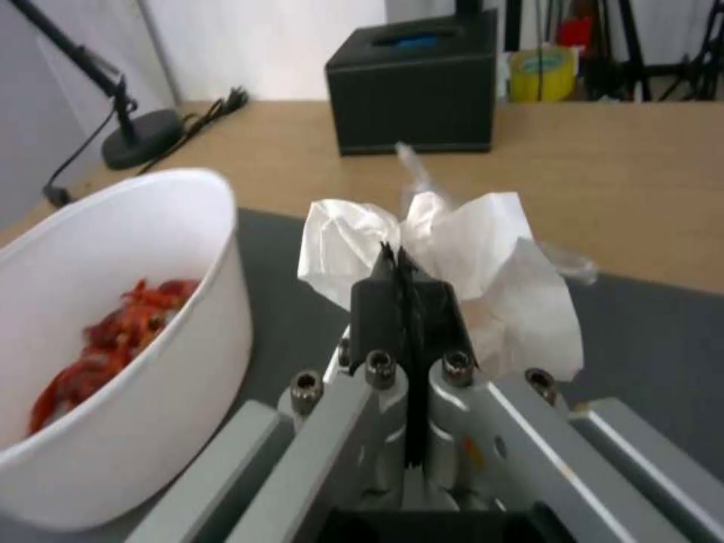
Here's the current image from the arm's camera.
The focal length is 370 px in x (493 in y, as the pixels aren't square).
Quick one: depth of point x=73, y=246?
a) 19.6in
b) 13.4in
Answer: b)
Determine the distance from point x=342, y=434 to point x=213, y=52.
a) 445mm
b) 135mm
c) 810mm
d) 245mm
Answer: c)
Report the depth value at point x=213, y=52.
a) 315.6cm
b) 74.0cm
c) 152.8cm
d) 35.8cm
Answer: b)
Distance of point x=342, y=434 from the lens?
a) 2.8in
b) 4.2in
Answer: a)
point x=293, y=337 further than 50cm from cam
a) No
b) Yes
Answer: a)
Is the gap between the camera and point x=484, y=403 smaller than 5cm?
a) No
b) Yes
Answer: a)
